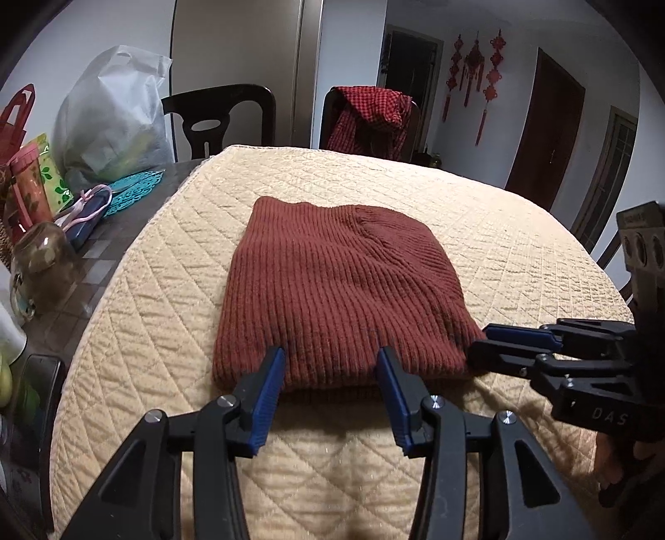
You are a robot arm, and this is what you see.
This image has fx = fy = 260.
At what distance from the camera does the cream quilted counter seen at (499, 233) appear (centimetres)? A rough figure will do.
It's about 34 centimetres away.

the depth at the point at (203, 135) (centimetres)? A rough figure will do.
57 centimetres.

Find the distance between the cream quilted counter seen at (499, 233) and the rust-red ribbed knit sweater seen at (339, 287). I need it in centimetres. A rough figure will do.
About 33 centimetres, straight-line.

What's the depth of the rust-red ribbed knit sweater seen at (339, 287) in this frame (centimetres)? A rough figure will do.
Roughly 16 centimetres from the viewpoint.

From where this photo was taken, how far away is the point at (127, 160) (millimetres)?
Roughly 398 millimetres.

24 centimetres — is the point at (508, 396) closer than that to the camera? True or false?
True.

